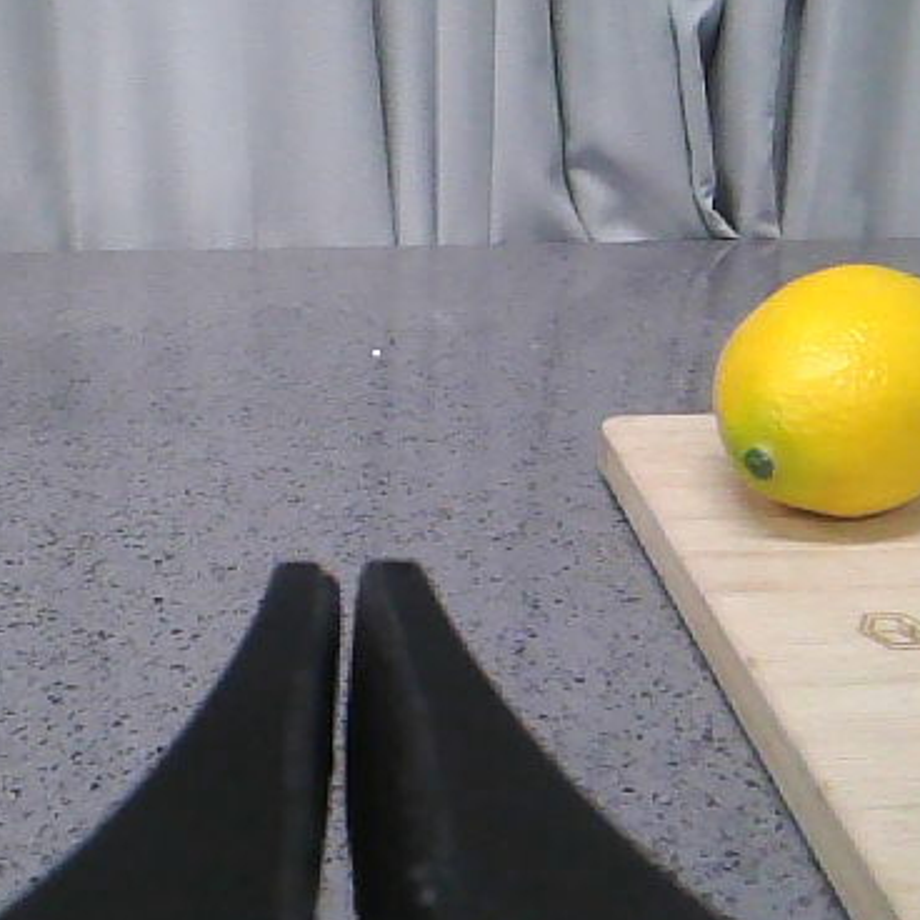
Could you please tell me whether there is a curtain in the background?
Yes, there is.
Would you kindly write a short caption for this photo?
Robot gripper near a countertop still life
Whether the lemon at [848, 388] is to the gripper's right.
Yes.
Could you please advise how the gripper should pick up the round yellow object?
Grip it gently around its middle, with just enough force to stop it rolling or being bruised.
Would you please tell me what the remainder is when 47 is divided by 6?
The remainder is 5, because 6 times 7 is 42.
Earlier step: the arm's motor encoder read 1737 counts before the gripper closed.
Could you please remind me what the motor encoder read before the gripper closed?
1737 counts
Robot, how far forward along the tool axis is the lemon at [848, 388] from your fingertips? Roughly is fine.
20 cm.
